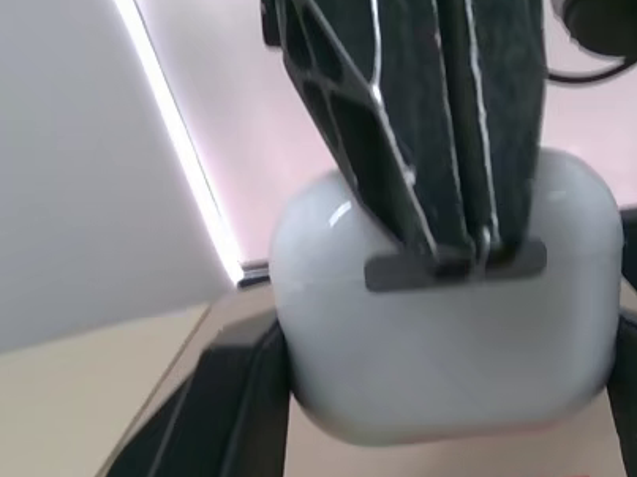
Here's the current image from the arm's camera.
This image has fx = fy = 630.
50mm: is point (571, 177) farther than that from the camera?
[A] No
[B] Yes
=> B
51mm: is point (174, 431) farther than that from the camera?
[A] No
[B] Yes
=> B
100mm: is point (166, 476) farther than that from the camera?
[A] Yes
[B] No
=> B
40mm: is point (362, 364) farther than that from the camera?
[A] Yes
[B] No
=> A
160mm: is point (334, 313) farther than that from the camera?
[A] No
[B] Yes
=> A
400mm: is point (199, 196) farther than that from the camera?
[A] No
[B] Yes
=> B
